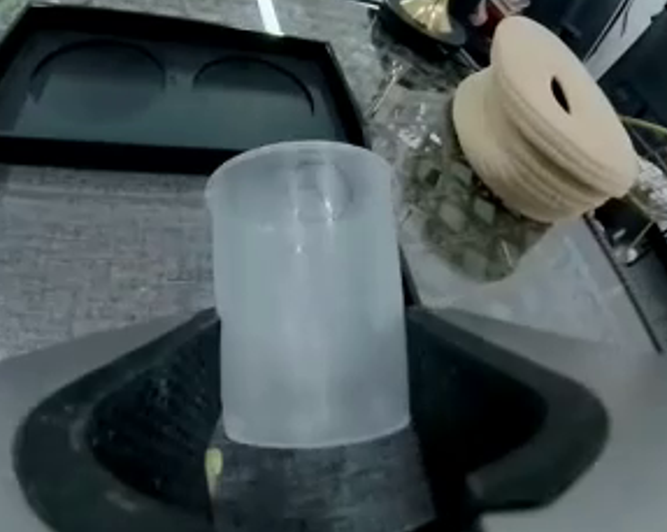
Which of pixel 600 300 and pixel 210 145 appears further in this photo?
pixel 600 300

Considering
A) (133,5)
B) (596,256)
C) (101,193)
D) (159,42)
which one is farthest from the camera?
(596,256)

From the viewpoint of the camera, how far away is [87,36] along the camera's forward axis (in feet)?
0.528

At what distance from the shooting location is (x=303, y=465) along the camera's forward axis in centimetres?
15.2

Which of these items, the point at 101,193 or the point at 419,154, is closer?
the point at 101,193

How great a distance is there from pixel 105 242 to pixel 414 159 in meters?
0.241

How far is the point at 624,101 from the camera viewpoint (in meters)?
1.226

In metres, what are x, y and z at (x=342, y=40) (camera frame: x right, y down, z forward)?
(0.015, -0.249, 0.337)

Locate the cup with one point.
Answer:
(305, 291)

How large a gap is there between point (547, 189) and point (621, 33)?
223.5 cm

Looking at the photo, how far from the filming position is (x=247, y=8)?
11.86 inches

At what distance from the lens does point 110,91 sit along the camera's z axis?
159 millimetres

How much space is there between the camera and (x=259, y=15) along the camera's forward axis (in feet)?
0.997

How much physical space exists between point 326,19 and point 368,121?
17.8 centimetres

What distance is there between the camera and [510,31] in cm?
26.3

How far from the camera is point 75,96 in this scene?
0.148 meters

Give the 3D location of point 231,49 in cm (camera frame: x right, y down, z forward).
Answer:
(-7.2, -14.8, 20.6)

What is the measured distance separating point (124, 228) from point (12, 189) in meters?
0.064
